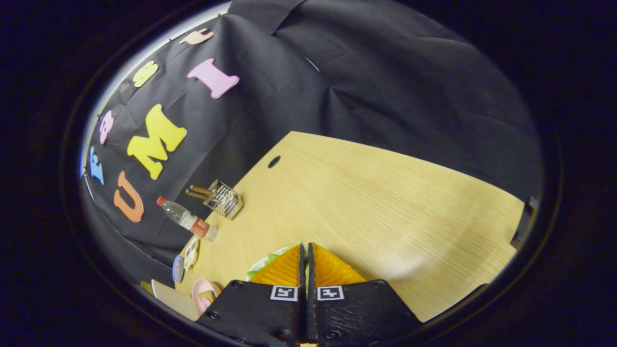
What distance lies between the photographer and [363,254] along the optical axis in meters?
0.148

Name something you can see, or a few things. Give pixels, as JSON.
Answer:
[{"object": "round light plate", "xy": [258, 263]}, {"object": "wire-mesh holder", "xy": [223, 198]}, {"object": "pink plate", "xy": [202, 293]}, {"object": "clear plastic bottle", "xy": [187, 219]}]

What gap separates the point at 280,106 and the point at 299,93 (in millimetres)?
133

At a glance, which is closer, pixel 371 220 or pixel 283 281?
pixel 283 281

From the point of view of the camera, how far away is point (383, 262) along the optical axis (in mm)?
127

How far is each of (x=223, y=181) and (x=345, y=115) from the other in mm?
779

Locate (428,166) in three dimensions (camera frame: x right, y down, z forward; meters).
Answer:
(0.161, -0.016, 0.171)

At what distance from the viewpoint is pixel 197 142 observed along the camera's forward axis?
58.5cm

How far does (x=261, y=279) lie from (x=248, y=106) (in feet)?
2.581

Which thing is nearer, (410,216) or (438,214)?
(438,214)

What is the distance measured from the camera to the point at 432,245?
0.345ft

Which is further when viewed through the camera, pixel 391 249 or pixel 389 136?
pixel 389 136

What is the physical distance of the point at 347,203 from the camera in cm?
22.0

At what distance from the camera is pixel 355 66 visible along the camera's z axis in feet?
1.517

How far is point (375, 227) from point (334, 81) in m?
0.783

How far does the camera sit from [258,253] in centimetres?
24.4

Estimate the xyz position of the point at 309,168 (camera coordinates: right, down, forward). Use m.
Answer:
(-0.009, -0.019, 0.352)

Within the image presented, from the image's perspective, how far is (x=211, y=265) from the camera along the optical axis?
30.1 centimetres
